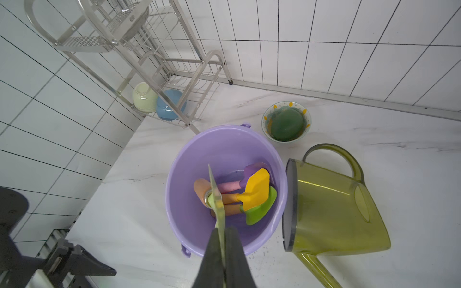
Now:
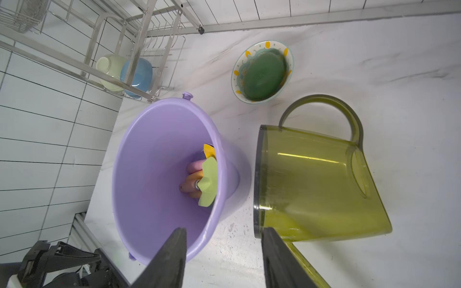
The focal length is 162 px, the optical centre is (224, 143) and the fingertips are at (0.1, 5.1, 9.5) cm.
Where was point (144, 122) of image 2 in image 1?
[205, 139]
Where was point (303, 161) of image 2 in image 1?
[323, 189]
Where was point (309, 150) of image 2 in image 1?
[325, 182]
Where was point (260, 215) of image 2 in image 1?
[293, 231]
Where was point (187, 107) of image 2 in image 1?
[250, 133]
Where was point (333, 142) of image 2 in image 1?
[342, 178]
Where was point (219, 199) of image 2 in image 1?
[282, 204]
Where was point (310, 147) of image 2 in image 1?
[325, 180]
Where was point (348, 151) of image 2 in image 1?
[352, 186]
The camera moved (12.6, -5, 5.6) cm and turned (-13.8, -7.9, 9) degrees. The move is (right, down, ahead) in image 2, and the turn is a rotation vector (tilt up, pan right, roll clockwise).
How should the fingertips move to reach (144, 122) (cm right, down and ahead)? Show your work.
Same point in image 1: (205, 139)
Lens distortion: small
Without the rotation = (205, 139) rotated by (13.8, 7.9, -9) degrees = (224, 101)
Parallax in x = 224 - 144 = 80 px
Pixels from centre = 224 - 224 = 0 px
Depth = (focal length × move right - pixels from centre × move ahead) / parallax = (162 × 12.6 - 0 × 5.6) / 80 = (2041.2 - 0) / 80 = 2041.2 / 80 = 25.5 cm
Right of the camera = (x - centre x) × depth / focal length = (144 - 224) × 25.5 / 162 = -12.6 cm
Down from the camera = (y - centre y) × depth / focal length = (122 - 143) × 25.5 / 162 = -3.3 cm
From the fingertips = (right, down, depth) - fingertips = (-12.6, -3.3, 25.5) - (0.1, 5.1, 9.5) = (-12.7, -8.4, 16.0) cm
If I closed now, would that point be between the fingertips? no
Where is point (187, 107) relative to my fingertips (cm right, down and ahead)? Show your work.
Same point in image 1: (250, 133)
Lens distortion: small
Without the rotation = (250, 133) rotated by (13.8, 7.9, -9) degrees = (270, 85)
Parallax in x = 270 - 187 = 83 px
Pixels from centre = 270 - 224 = 46 px
Depth = (focal length × move right - pixels from centre × move ahead) / parallax = (162 × 12.6 - 46 × 5.6) / 83 = (2041.2 - 257.6) / 83 = 1783.6 / 83 = 21.5 cm
Right of the camera ≈ -4.9 cm
Down from the camera ≈ -4.5 cm
From the fingertips = (right, down, depth) - fingertips = (-4.9, -4.5, 21.5) - (0.1, 5.1, 9.5) = (-5.0, -9.6, 12.0) cm
If I closed now, would that point be between the fingertips? no
